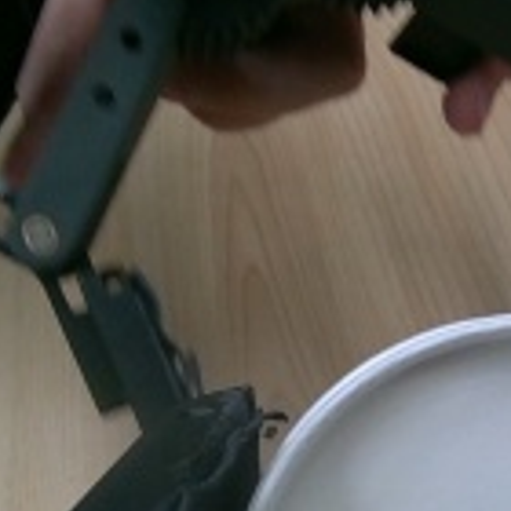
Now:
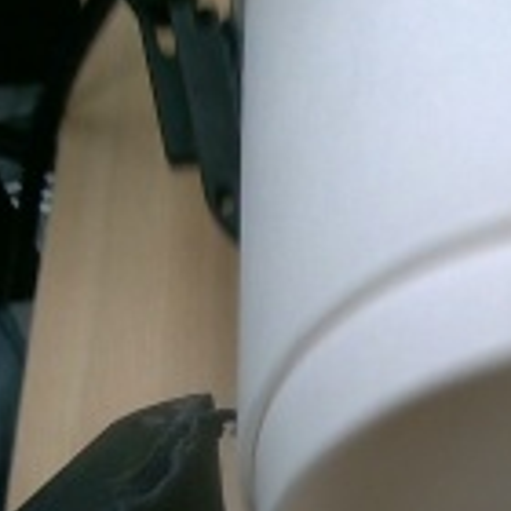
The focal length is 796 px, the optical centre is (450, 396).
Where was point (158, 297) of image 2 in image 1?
[74, 379]
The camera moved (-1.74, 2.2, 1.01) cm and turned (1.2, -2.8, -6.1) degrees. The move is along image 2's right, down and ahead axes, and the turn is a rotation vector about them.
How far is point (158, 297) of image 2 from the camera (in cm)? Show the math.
In image 1: (74, 379)
Lens distortion: small
Without the rotation = (74, 379) rotated by (-1.2, 2.8, 6.1) degrees = (124, 359)
Shift in y = 359 − 297 = 62 px
Pixels from centre = 359 − 396 = -37 px
Depth = (focal length × move down − pixels from centre × move ahead) ÷ shift = (796 × 2.2 − (-37) × 1.01) ÷ 62 = (1751.2 − (-37.37)) ÷ 62 = 1788.57 ÷ 62 = 28.8 cm
